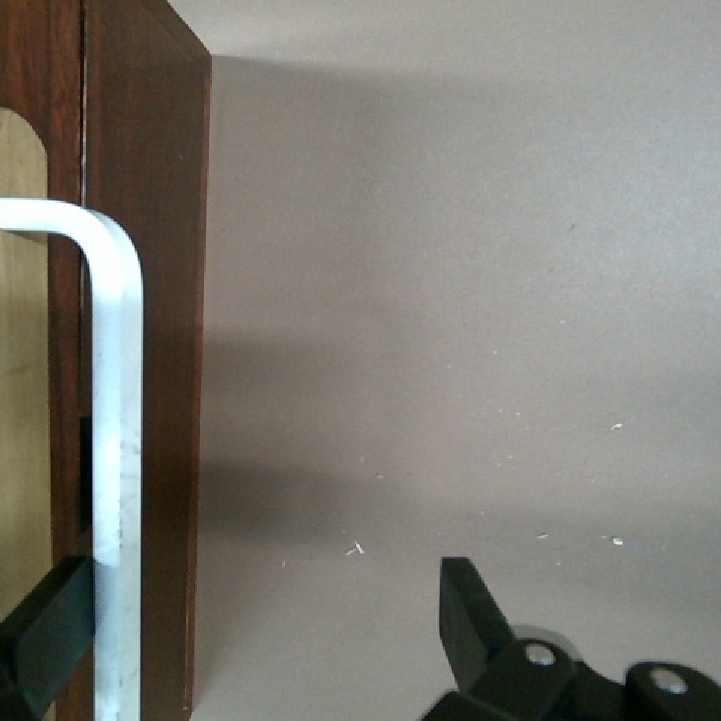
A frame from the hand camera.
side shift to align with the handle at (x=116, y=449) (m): left by 0.03
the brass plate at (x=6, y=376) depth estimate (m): 0.15
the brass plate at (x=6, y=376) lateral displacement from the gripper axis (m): left by 0.06
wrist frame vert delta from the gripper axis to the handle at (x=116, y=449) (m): up by 0.04
